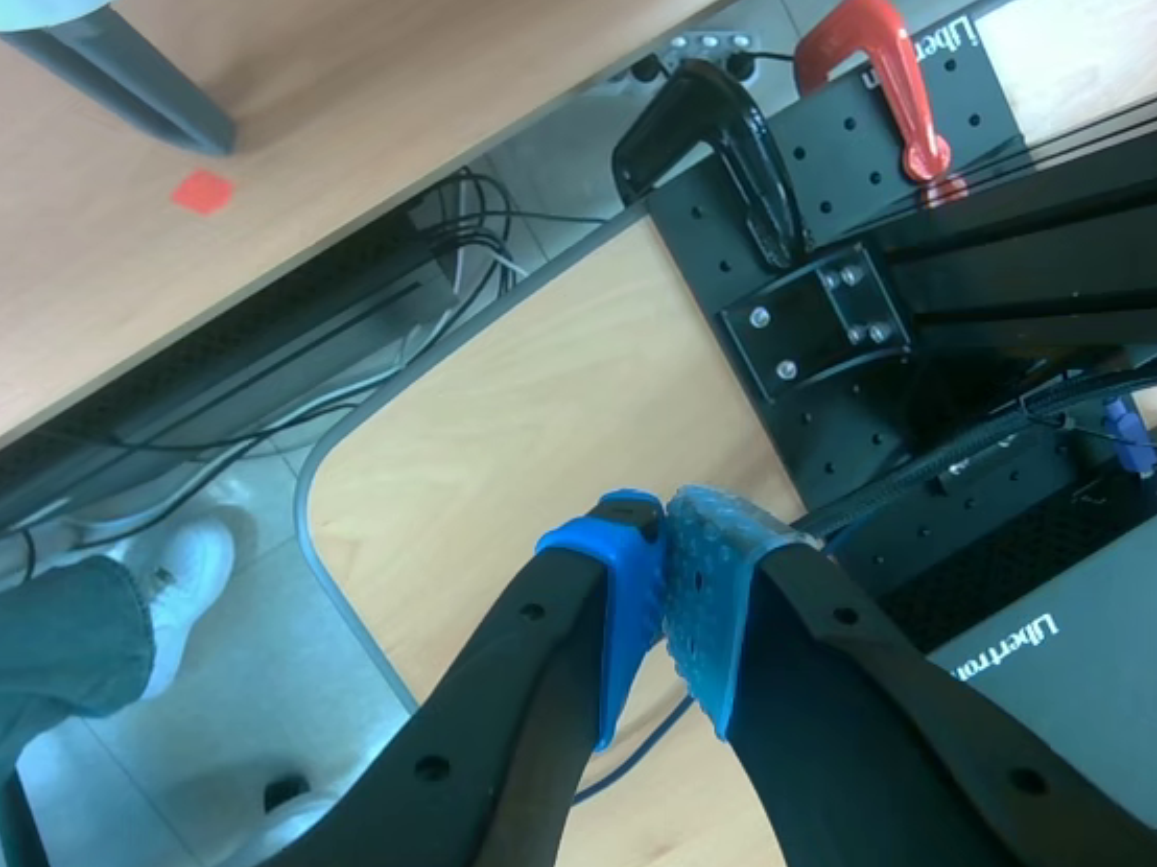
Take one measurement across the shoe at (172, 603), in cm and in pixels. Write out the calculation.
Actual size: about 8.2 cm
Edge pixels: (140, 586), (196, 617)
Size in pixels = sqrt((196 - 140)^2 + (617 - 586)^2) = 64 px
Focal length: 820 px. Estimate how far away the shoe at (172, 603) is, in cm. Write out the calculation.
Depth = focal length * actual size / size in pixels = 820 * 8.2 / 64 = 105.1 cm
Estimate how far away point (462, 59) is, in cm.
40.8
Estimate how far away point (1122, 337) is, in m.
0.261
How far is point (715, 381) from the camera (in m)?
0.434
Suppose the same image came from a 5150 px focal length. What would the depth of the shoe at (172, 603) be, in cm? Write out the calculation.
Depth = focal length * actual size / size in pixels = 5150 * 8.2 / 64 = 659.8 cm
